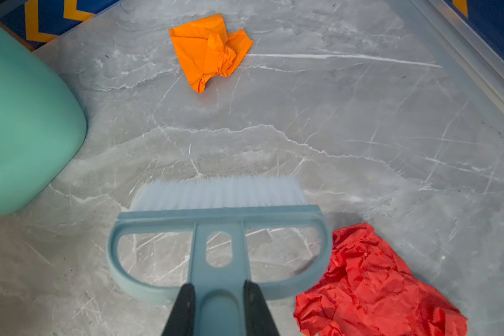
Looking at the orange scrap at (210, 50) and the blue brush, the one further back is the orange scrap.
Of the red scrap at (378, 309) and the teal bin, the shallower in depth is the red scrap.
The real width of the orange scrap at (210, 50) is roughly 9.5 centimeters.
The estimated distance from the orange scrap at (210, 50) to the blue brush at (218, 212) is 25.5 centimeters.
